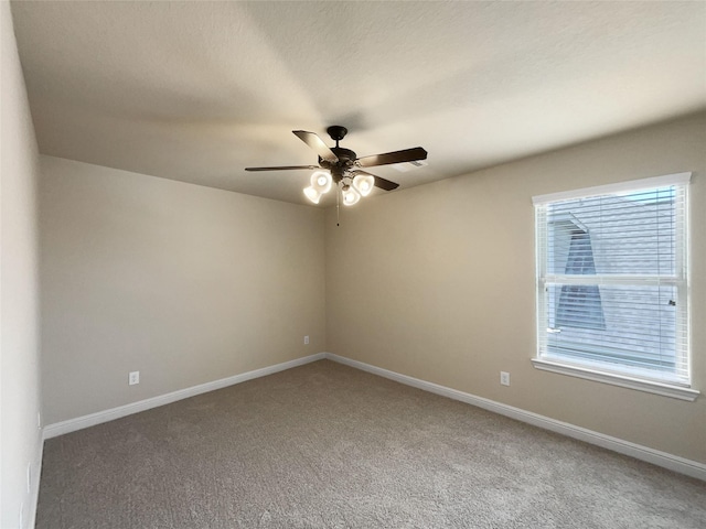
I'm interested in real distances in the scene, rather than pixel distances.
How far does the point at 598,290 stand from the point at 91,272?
14.7ft

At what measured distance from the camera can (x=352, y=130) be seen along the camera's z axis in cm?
229

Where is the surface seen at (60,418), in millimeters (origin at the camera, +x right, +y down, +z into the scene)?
(-2550, 1340, 2729)

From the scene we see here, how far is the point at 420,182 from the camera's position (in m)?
3.65

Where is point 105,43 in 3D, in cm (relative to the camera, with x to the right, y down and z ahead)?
(-111, -100, 141)

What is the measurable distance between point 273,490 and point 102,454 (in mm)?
1472

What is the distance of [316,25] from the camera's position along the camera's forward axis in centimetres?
134

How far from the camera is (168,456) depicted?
2.38 m

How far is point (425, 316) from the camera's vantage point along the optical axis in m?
3.74

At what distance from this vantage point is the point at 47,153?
268cm

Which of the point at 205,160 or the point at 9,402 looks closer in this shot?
the point at 9,402

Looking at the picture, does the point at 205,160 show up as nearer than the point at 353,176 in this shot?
No

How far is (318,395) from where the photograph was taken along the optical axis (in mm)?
3553

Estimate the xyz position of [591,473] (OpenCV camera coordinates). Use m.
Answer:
(1.66, 1.45, 2.18)

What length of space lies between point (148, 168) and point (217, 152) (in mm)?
933

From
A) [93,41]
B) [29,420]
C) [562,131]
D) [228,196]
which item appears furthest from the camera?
[228,196]

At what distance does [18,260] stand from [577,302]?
370 centimetres

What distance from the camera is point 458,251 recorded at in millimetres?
3418

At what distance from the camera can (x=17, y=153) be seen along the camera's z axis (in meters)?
1.46

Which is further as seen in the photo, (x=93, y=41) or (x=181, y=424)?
(x=181, y=424)

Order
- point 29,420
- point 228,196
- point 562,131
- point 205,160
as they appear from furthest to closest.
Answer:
point 228,196
point 205,160
point 562,131
point 29,420

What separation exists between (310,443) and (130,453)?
1.38m

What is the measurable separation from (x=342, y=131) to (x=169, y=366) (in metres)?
3.04
